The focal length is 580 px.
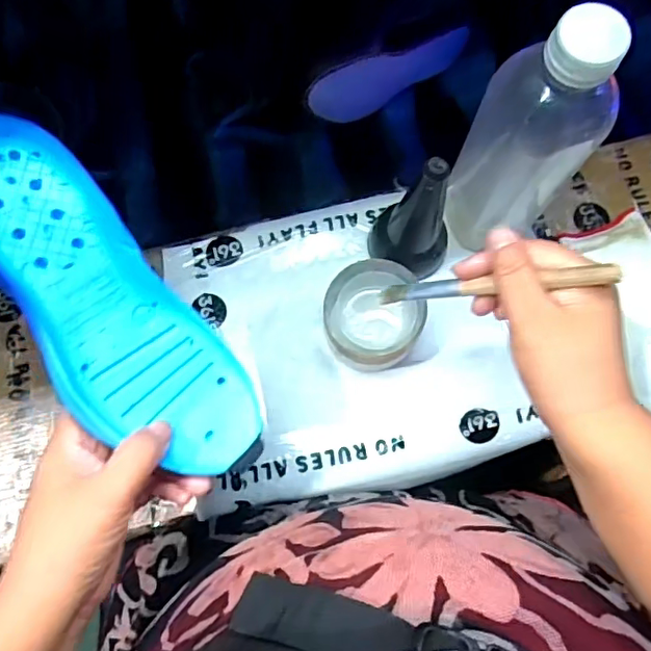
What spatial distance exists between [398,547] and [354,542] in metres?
0.026

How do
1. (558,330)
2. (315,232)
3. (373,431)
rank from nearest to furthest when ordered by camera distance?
1. (558,330)
2. (373,431)
3. (315,232)

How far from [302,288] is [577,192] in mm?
278

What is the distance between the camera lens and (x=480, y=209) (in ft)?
1.561

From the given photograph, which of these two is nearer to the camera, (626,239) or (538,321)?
(538,321)

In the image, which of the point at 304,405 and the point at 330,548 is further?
the point at 304,405

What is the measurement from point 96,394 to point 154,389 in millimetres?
34

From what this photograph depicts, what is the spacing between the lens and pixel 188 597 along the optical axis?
353 mm

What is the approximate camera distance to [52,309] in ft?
1.065

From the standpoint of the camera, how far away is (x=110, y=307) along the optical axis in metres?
0.345

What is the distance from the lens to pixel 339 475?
0.480 meters

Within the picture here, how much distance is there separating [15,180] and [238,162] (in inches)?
12.25

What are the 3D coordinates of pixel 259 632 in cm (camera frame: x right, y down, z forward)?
(-3.4, 15.6, 29.7)

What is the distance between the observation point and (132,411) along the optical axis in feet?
1.117

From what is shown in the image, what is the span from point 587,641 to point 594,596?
0.042m

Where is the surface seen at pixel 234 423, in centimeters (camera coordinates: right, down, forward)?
(-5.7, 6.1, 36.3)

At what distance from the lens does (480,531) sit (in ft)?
1.117

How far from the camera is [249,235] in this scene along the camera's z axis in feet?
1.769

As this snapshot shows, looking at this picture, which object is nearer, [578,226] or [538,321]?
[538,321]

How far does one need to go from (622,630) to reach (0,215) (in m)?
0.401

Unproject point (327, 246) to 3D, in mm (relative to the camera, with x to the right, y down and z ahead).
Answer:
(1, -72, 534)

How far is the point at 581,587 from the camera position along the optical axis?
12.69 inches

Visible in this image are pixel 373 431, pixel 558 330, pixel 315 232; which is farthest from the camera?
pixel 315 232
